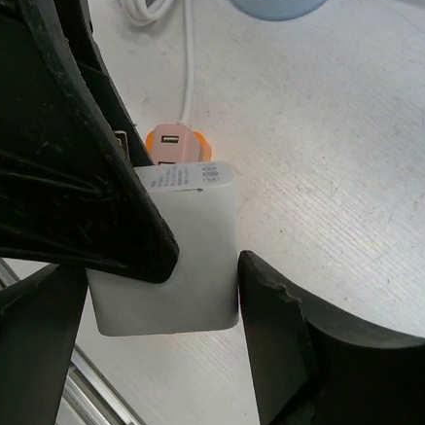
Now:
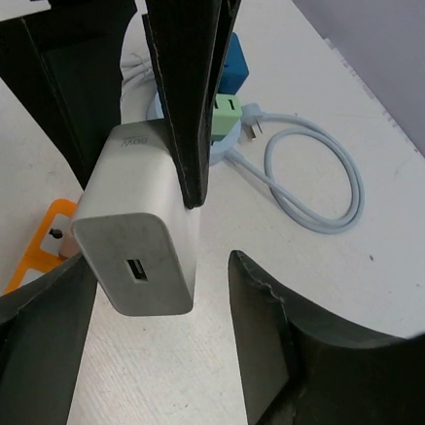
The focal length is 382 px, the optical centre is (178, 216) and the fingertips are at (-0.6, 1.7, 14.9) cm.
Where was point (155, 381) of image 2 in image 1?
[304, 280]
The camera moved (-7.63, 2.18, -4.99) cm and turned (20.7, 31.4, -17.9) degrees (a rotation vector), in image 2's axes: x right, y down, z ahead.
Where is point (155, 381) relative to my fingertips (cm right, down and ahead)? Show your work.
In image 1: (304, 280)
Lens distortion: small
Without the rotation = (304, 280) rotated by (-20.7, -31.4, 17.9) degrees = (38, 445)
Shift in x = 38 - 155 = -117 px
Pixels from centre = 38 - 178 = -140 px
Depth = (focal length × move right - pixels from centre × move ahead) / shift = (382 × (-7.63) - (-140) × (-4.99)) / (-117) = (-2914.66 - 698.6) / (-117) = -3613.26 / (-117) = 30.9 cm
Right of the camera = (x - centre x) × depth / focal length = (155 - 178) × 30.9 / 382 = -1.9 cm
Down from the camera = (y - centre y) × depth / focal length = (381 - 216) × 30.9 / 382 = 13.3 cm
From the fingertips = (right, down, depth) - fingertips = (-1.9, 13.3, 30.9) - (-0.6, 1.7, 14.9) = (-1.3, 11.6, 16.0) cm
Is that point where the fingertips would close? no
